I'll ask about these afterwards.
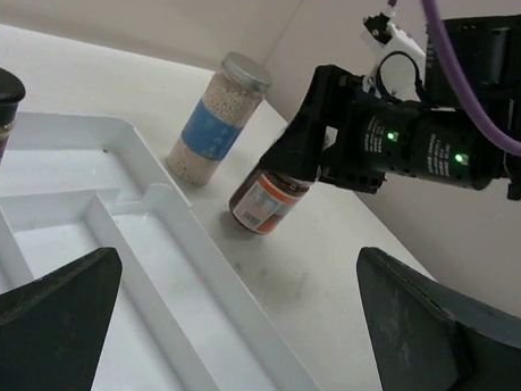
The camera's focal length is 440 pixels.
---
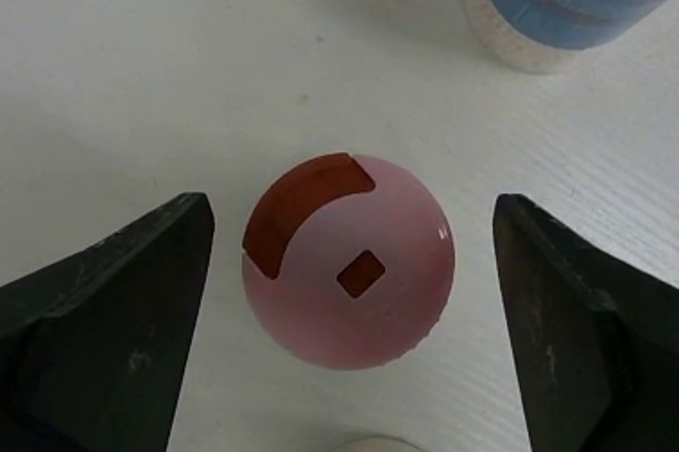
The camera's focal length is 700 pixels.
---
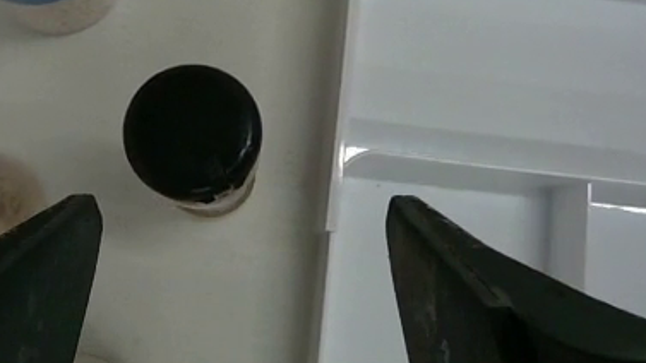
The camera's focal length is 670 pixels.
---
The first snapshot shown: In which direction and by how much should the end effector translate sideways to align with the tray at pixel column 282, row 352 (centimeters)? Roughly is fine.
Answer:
right 3
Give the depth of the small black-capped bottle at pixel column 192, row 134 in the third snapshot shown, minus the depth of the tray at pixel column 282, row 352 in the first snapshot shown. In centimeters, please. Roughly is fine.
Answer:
-17
